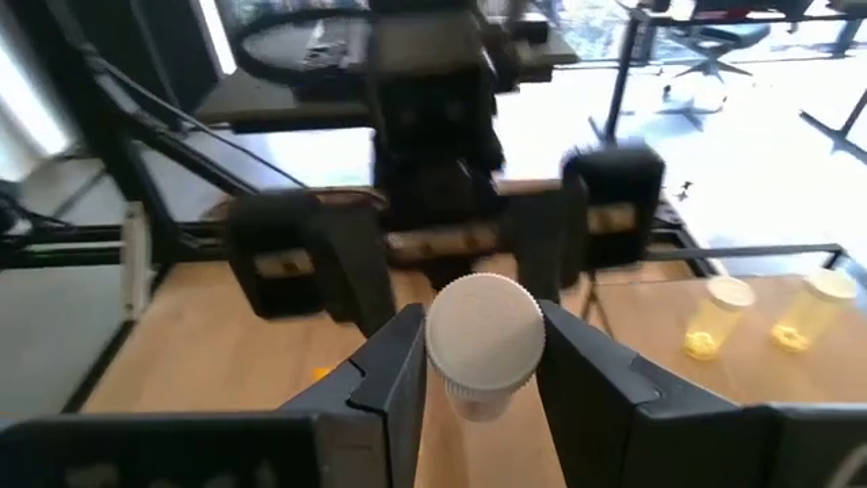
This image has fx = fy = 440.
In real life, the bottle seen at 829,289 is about 6 cm long.
